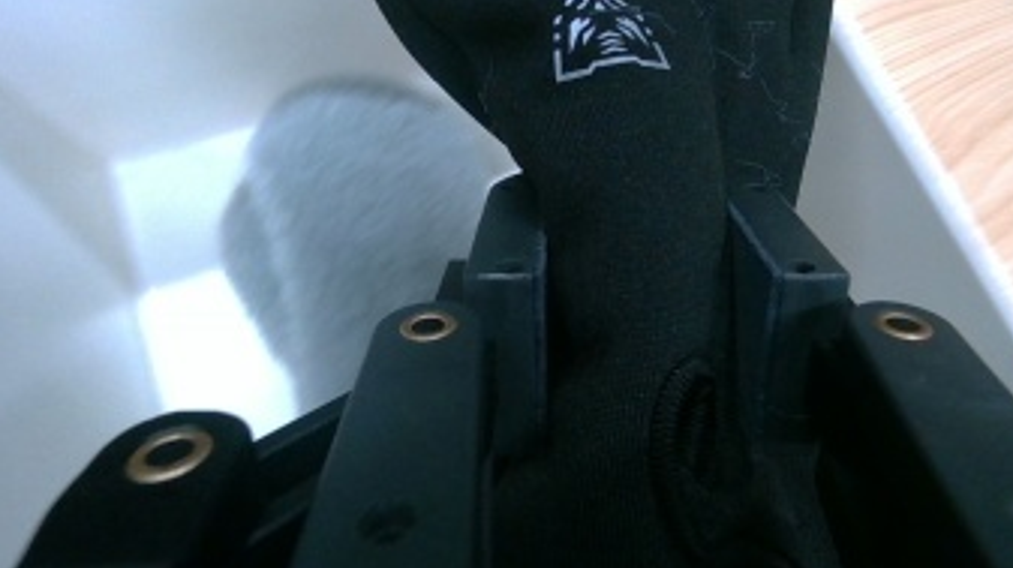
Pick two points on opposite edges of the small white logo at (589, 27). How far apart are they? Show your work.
Actual size ~ 1.3 cm
Edges: (554, 32), (643, 21)
Size in pixels = sqrt((643 - 554)**2 + (32 - 21)**2) = 90 px
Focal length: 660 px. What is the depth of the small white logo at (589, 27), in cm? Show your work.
Depth = focal length * actual size / size in pixels = 660 * 1.3 / 90 = 9.5 cm
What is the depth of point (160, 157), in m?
0.254
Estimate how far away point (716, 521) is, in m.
0.082
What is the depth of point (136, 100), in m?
0.235
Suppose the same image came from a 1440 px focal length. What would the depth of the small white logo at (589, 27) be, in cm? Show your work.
Depth = focal length * actual size / size in pixels = 1440 * 1.3 / 90 = 20.8 cm
